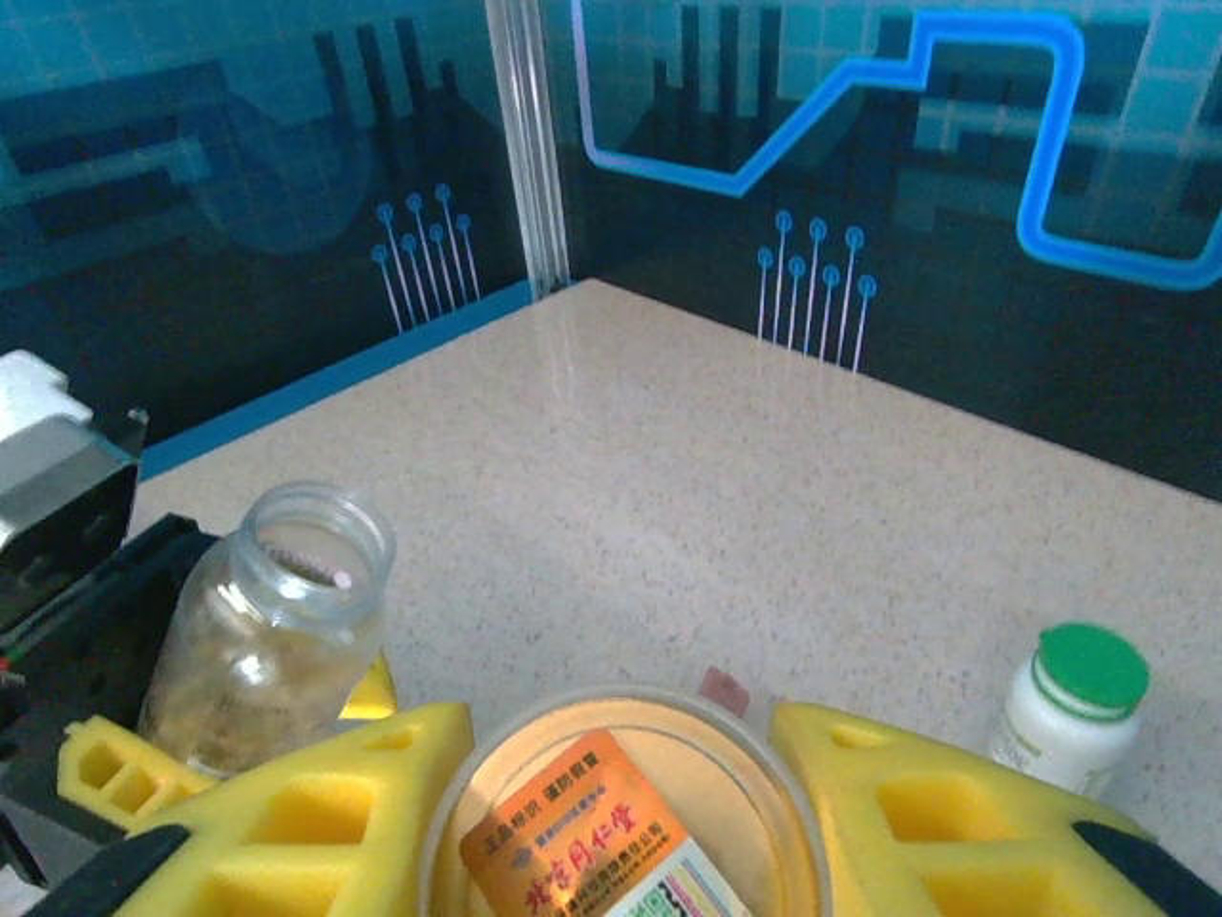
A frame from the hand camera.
grip width for the bottle at [273, 639] (cm): 5
the bottle at [273, 639] end-to-end length (cm): 8
